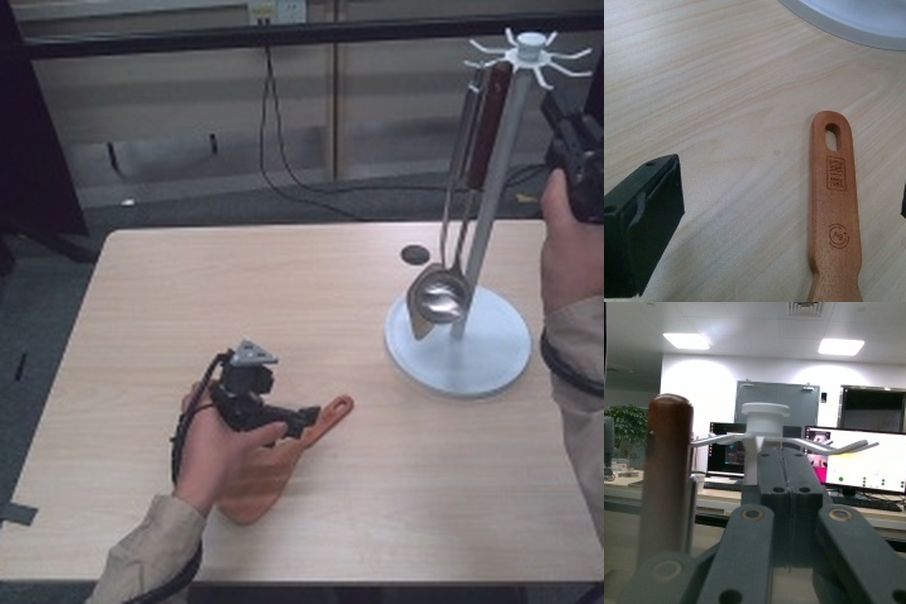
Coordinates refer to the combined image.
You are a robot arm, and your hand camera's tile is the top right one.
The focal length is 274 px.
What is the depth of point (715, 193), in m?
0.142
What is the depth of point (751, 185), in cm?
14.7
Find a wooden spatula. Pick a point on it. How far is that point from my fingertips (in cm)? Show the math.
Where the fingertips would meet: at (788, 169), depth: about 11.4 cm
Wooden spatula: at (834, 208), depth: about 14.0 cm
Forward = object depth - fingertip depth = 14.0 - 11.4 = 2.6 cm
Right of the fingertips: about 2.6 cm
Down from the fingertips: about 2.2 cm
Distance = sqrt(forward^2 + right^2 + down^2) = sqrt(2.6^2 + 2.6^2 + 2.2^2) = 4.3 cm
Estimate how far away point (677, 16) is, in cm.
20.1
